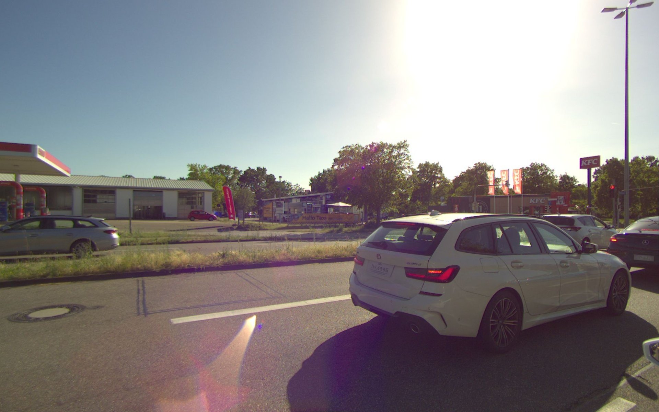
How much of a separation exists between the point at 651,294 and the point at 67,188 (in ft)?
188

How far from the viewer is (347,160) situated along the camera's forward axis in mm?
31150

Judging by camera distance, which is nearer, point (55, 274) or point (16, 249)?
point (55, 274)

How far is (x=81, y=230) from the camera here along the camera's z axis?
1165cm

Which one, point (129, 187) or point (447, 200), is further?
point (447, 200)

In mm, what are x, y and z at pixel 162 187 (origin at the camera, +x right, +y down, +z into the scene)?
(-25914, -3022, 51507)

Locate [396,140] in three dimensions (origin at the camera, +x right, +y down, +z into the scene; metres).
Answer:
(6.26, -6.30, 32.86)

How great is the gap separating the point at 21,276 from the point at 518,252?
335 inches

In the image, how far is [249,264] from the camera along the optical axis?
865 centimetres

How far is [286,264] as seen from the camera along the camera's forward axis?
9.01m

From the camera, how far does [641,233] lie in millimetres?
7695

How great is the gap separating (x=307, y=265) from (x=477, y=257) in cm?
582

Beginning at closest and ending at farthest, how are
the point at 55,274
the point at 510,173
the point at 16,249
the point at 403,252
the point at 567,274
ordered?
1. the point at 403,252
2. the point at 567,274
3. the point at 55,274
4. the point at 16,249
5. the point at 510,173

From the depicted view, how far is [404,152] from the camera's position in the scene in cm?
3193

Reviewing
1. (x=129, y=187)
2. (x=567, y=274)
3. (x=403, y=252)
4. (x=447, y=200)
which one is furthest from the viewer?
(x=447, y=200)

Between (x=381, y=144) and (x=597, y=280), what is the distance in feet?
90.1

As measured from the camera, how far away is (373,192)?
30.7 meters

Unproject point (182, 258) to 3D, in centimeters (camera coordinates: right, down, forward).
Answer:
(-361, 114, 813)

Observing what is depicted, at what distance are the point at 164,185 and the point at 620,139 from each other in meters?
53.0

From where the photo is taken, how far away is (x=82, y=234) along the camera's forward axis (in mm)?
11625

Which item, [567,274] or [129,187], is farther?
[129,187]

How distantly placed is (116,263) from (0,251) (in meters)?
6.60

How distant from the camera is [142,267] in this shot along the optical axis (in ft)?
24.7
